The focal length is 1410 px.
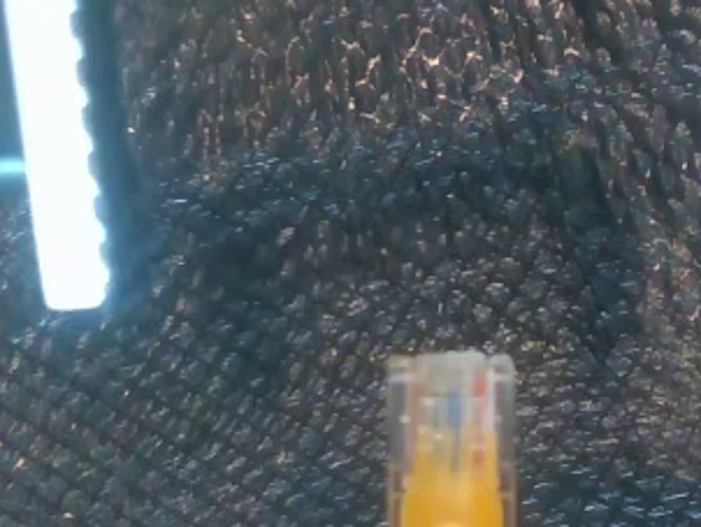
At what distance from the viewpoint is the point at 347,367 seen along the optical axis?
1.489 feet

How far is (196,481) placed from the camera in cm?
45.0

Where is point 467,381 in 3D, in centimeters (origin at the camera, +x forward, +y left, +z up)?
(13.1, -1.1, -1.1)

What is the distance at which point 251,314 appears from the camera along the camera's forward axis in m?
0.46

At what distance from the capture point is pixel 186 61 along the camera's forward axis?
0.49 m

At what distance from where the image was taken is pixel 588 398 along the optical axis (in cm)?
44.2

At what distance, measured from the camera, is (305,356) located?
0.46 meters

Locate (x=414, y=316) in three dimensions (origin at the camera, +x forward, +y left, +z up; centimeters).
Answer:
(45.6, -2.0, -1.7)

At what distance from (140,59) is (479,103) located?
115 mm

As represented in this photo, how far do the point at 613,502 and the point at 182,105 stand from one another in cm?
19.4

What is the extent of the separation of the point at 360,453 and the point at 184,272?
0.274ft

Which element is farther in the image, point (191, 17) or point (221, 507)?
point (191, 17)

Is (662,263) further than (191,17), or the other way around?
(191,17)

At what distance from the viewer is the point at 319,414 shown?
0.45 metres

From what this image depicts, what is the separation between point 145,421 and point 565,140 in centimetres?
16.4

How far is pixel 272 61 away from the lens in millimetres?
483

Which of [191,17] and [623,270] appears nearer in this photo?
[623,270]

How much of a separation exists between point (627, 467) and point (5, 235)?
0.22m

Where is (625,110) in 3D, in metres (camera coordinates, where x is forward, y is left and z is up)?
(0.467, -0.091, 0.051)

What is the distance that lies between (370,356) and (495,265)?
0.05 metres

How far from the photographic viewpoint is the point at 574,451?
43.8 centimetres
